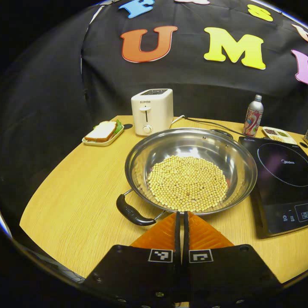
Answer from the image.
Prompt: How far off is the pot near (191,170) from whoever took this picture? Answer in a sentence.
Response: The depth of the pot near (191,170) is 30.0 cm.

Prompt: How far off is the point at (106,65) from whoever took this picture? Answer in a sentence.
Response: The depth of the point at (106,65) is 58.7 cm.

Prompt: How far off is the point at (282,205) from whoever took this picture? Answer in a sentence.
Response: The depth of the point at (282,205) is 14.6 cm.

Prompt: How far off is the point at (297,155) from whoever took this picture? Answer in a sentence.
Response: The depth of the point at (297,155) is 24.0 cm.

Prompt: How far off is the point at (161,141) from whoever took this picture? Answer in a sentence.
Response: The depth of the point at (161,141) is 33.7 cm.

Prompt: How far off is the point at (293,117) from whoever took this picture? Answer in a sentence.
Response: The depth of the point at (293,117) is 47.8 cm.

